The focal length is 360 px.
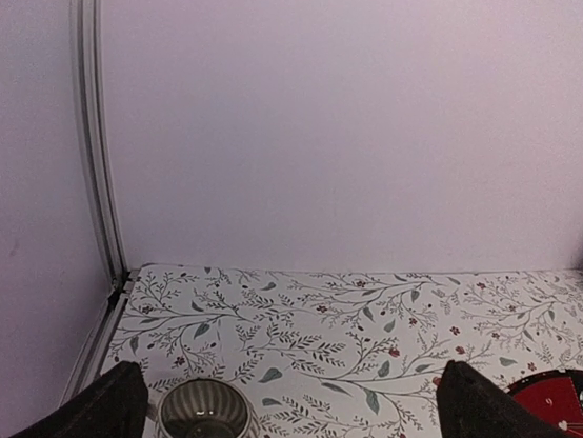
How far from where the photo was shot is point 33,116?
315 mm

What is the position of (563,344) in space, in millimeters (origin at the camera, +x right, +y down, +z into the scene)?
(460, 219, 464)

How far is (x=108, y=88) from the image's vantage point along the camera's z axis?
0.423m

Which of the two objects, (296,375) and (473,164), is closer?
(296,375)

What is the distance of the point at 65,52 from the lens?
354mm

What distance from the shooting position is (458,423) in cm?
8.1

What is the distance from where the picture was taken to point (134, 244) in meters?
0.558

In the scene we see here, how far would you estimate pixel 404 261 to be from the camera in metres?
0.600

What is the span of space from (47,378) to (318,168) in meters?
0.462

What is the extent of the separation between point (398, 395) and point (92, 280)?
0.467 meters

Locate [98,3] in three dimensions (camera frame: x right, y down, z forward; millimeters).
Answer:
(-249, -274, 357)

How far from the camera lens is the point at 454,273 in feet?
2.045

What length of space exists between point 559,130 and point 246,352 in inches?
23.75

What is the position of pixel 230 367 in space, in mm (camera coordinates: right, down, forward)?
(-76, 189, 425)

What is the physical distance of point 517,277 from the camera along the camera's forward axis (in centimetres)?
62.2

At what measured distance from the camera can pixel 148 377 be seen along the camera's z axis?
39.1cm

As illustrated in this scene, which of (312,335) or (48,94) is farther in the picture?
(312,335)

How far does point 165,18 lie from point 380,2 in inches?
10.66

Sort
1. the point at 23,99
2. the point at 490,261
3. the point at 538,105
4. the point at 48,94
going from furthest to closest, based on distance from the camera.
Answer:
the point at 490,261 → the point at 538,105 → the point at 48,94 → the point at 23,99

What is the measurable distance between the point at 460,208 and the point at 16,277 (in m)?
0.629

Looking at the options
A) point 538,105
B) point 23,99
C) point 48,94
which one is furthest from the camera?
point 538,105

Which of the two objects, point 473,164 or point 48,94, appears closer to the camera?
point 48,94

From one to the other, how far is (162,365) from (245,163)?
0.965ft
